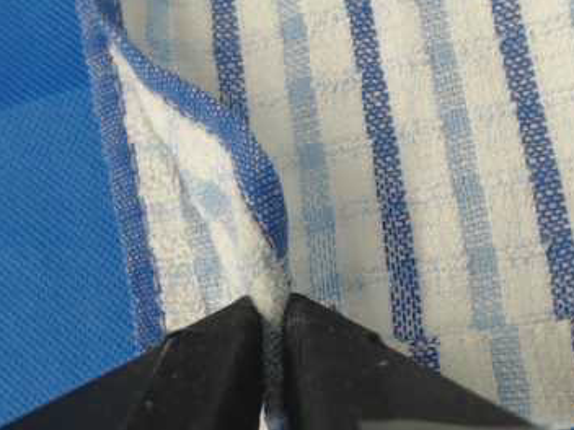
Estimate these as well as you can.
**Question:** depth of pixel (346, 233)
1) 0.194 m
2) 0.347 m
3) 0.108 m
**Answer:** 1)

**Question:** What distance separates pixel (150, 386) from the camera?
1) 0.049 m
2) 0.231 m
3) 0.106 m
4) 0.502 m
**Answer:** 3)

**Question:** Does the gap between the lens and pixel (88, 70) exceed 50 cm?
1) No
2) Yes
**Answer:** 1)

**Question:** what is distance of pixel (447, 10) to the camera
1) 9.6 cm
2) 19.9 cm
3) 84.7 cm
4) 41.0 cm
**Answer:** 2)

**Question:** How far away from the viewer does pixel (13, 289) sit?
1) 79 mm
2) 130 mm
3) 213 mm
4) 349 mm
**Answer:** 3)

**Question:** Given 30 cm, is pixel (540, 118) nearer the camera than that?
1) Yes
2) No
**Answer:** 1)

